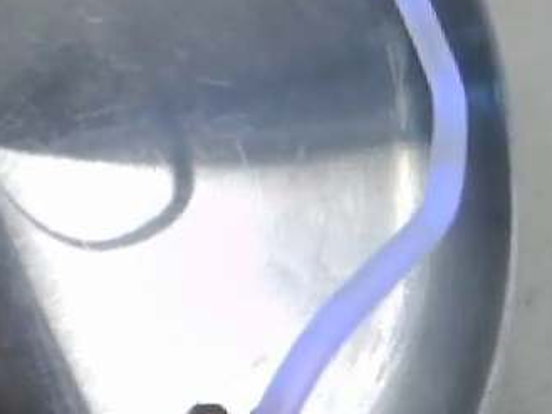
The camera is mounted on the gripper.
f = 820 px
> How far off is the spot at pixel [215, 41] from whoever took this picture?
About 0.191 meters.
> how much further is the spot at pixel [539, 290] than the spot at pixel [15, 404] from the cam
About 0.067 meters.
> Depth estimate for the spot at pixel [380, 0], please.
About 0.213 meters.
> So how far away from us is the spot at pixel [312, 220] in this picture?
About 0.195 meters.
